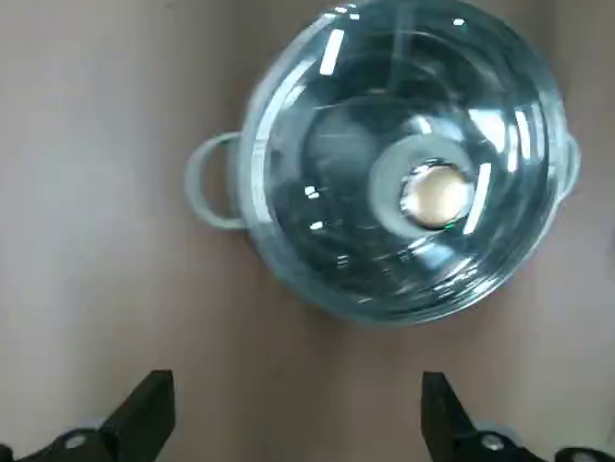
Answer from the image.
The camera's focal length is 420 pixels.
- Distance (the surface at column 138, row 166, the surface at column 369, row 304) (m): 0.258
- camera-to-surface at column 607, row 47 distance (m): 0.441
- depth order the surface at column 0, row 68 vs the surface at column 416, row 413 - farther: surface at column 416, row 413
- distance from camera to the surface at column 390, row 25 (m): 0.297
- the surface at column 369, row 304 depth value (m): 0.346
- sensor-to-surface at column 138, row 166 distance (m): 0.416
